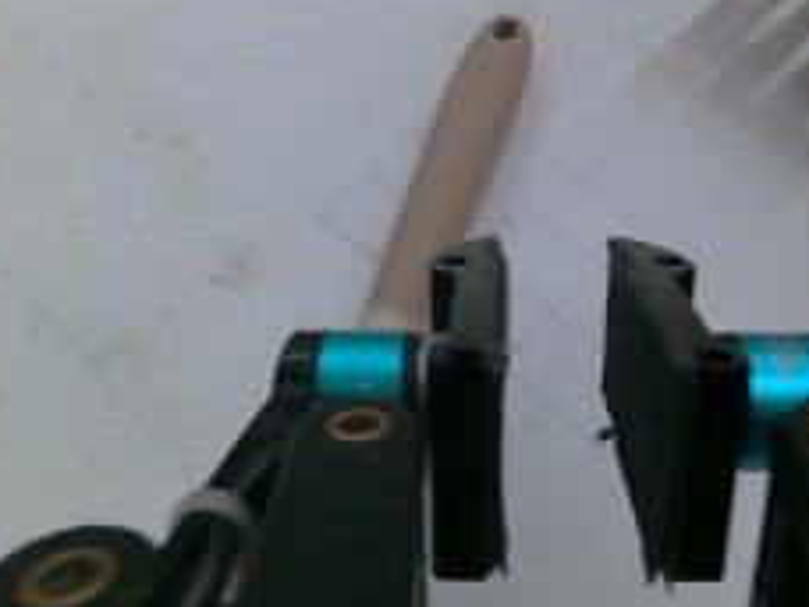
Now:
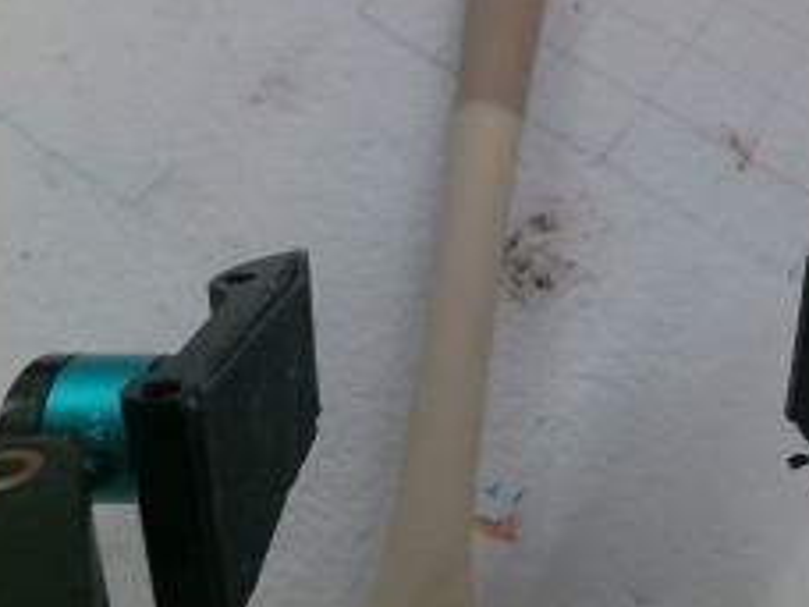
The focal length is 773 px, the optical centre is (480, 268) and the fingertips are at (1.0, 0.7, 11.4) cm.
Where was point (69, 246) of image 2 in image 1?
[31, 394]
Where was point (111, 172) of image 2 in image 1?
[83, 332]
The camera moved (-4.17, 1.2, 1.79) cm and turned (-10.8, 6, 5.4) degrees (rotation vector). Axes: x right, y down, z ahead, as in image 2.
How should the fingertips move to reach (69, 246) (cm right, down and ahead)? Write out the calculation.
Same point in image 1: (31, 394)
Lens distortion: small
With the camera's turn undone = (31, 394) rotated by (10.8, -6, -5.4) degrees = (-67, 298)
Disparity in x = -67 - 69 = -136 px
Pixels from centre = -67 - 480 = -547 px
Depth = (focal length * move right - pixels from centre * move ahead) / disparity = (773 * (-4.17) - (-547) * 1.79) / (-136) = (-3223.41 - (-979.13)) / (-136) = -2244.28 / (-136) = 16.5 cm
Right of the camera = (x - centre x) * depth / focal length = (69 - 480) * 16.5 / 773 = -8.8 cm
Down from the camera = (y - centre y) * depth / focal length = (246 - 268) * 16.5 / 773 = -0.5 cm
From the fingertips = (right, down, depth) - fingertips = (-8.8, -0.5, 16.5) - (1.0, 0.7, 11.4) = (-9.8, -1.2, 5.1) cm
Between the fingers? no
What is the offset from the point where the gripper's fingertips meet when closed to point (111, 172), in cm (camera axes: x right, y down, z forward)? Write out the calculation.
Same point in image 1: (83, 332)
Lens distortion: small
With the camera's turn undone = (83, 332) rotated by (10.8, -6, -5.4) degrees = (-23, 229)
Disparity in x = -23 - 111 = -134 px
Pixels from centre = -23 - 480 = -503 px
Depth = (focal length * move right - pixels from centre * move ahead) / disparity = (773 * (-4.17) - (-503) * 1.79) / (-134) = (-3223.41 - (-900.37)) / (-134) = -2323.04 / (-134) = 17.3 cm
Right of the camera = (x - centre x) * depth / focal length = (111 - 480) * 17.3 / 773 = -8.3 cm
Down from the camera = (y - centre y) * depth / focal length = (172 - 268) * 17.3 / 773 = -2.1 cm
From the fingertips = (right, down, depth) - fingertips = (-8.3, -2.1, 17.3) - (1.0, 0.7, 11.4) = (-9.3, -2.8, 5.9) cm
Between the fingers? no
